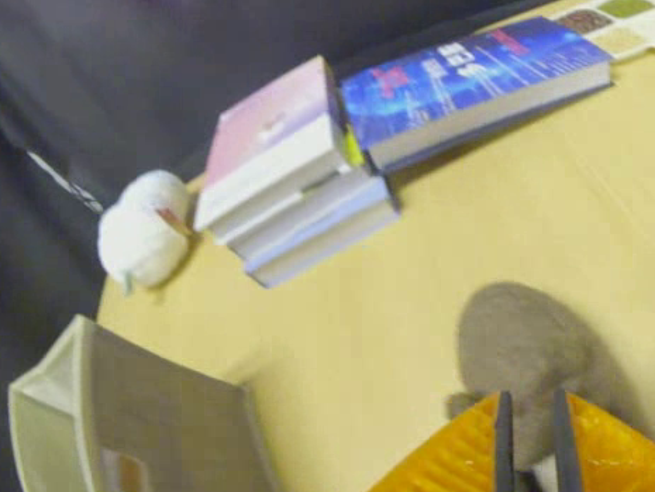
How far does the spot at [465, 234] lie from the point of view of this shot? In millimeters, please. It's roughly 365 millimeters from the lens.
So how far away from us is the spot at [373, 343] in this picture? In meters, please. The camera is 0.355 meters from the spot at [373, 343].
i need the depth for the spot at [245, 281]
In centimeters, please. Around 50.6 centimeters.
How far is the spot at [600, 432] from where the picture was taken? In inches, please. I'd say 3.9 inches.
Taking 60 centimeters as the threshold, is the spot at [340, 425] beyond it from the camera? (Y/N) N
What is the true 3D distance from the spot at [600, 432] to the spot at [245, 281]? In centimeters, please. Roughly 43.7 centimeters in a straight line.
